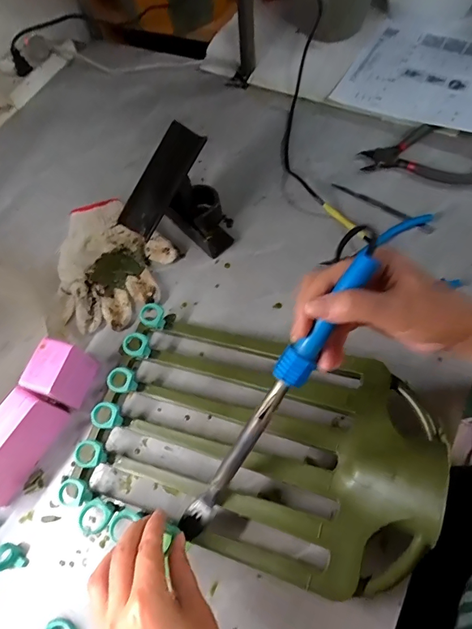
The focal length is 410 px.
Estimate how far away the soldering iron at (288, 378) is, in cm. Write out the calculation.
Edges: (375, 245), (183, 534)
Physical span parallel to the image plane ≈ 27.8 cm
Span in the image = sqrt((375 - 183)^2 + (534 - 245)^2) = 347 px
Depth = focal length * physical span / span in the image = 410 * 27.8 / 347 = 32.8 cm
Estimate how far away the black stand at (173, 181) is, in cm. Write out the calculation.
Edges: (205, 136), (146, 241)
Physical span parallel to the image plane ≈ 14.3 cm
Span in the image = sqrt((205 - 146)^2 + (241 - 136)^2) = 120 px
Depth = focal length * physical span / span in the image = 410 * 14.3 / 120 = 48.9 cm
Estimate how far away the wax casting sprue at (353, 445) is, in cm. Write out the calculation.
Edges: (107, 376), (444, 514)
Physical span parallel to the image plane ≈ 34.3 cm
Span in the image = sqrt((444 - 107)^2 + (514 - 376)^2) = 364 px
Depth = focal length * physical span / span in the image = 410 * 34.3 / 364 = 38.6 cm
